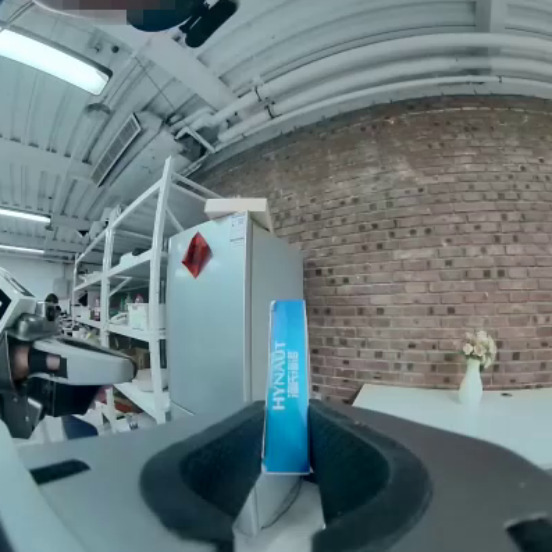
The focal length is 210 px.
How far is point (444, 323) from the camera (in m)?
0.900
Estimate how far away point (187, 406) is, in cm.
87.0
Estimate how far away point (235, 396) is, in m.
0.729
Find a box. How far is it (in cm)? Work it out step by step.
Pixel: (285, 381)
Edges: (267, 387), (307, 387)
Apparent size = 307 - 267 = 40 px
Real size: about 2.2 cm
Depth = focal length * real size / apparent size = 210 * 2.2 / 40 = 11.6 cm
